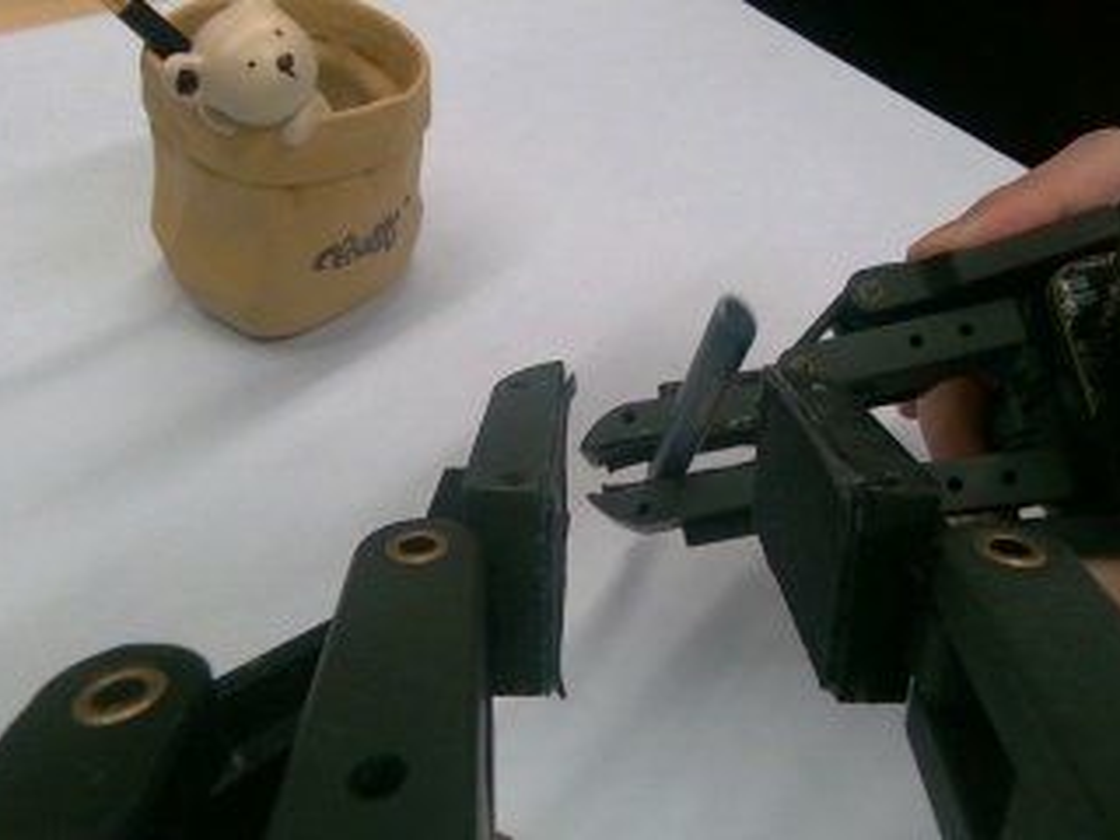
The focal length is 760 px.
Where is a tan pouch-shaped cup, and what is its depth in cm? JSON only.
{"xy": [285, 222], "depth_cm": 21.1}
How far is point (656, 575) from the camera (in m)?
0.229
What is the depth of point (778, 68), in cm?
44.1
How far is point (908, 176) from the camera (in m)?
0.404
